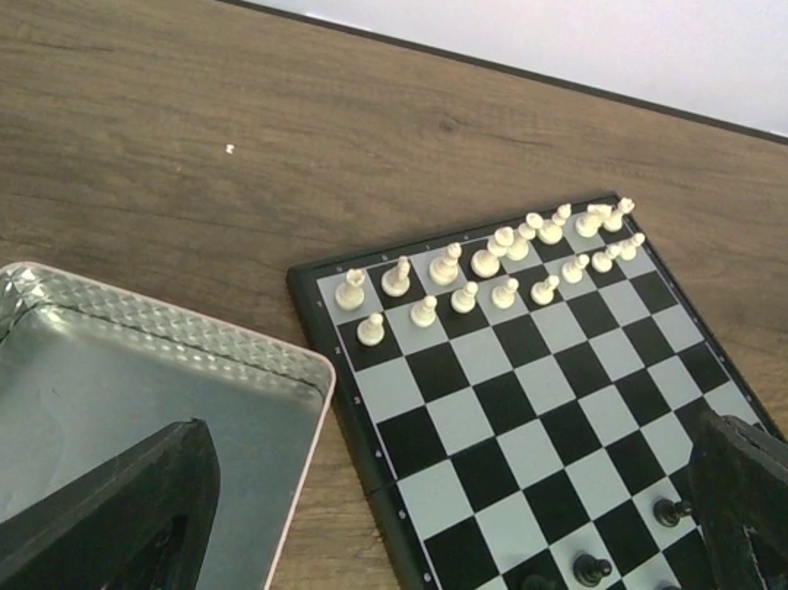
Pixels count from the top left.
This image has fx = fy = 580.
From the fingertips, how would one move along the gripper's axes to arrive at the glossy black plastic pawn seen at x=589, y=568?
Options: left: 3 inches, up: 8 inches, forward: 5 inches | right: 3 inches, down: 8 inches, forward: 5 inches | left: 3 inches, down: 8 inches, forward: 5 inches | right: 3 inches, up: 8 inches, forward: 5 inches
Answer: right: 3 inches, down: 8 inches, forward: 5 inches
Moving forward 4 inches along where it's aimed, does the hand stay short of the board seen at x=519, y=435?
Options: No | Yes
Answer: Yes
Is the board further left than the gripper is?
Options: Yes | No
Answer: No
